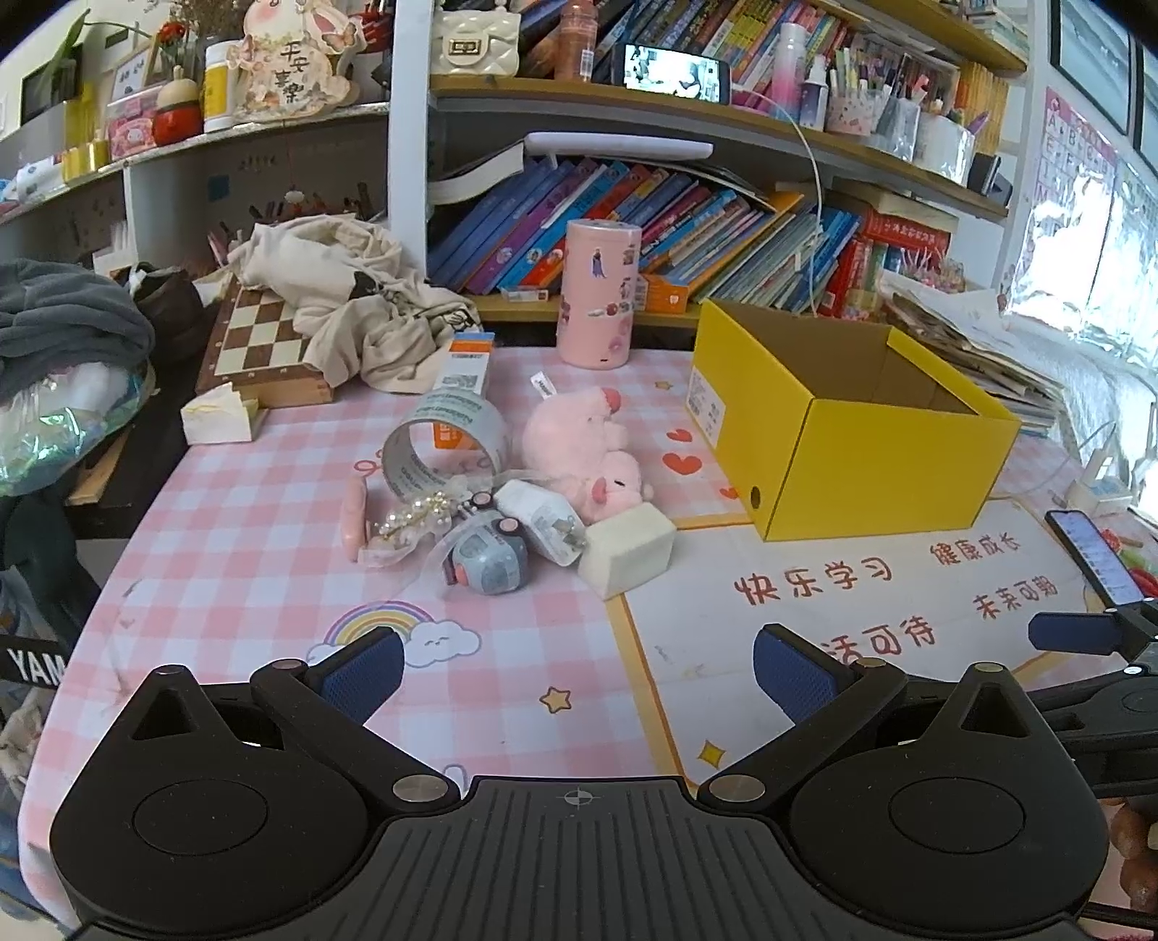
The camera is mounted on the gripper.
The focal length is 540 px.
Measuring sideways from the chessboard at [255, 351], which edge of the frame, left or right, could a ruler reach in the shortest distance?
left

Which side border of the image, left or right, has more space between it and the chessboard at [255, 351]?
right

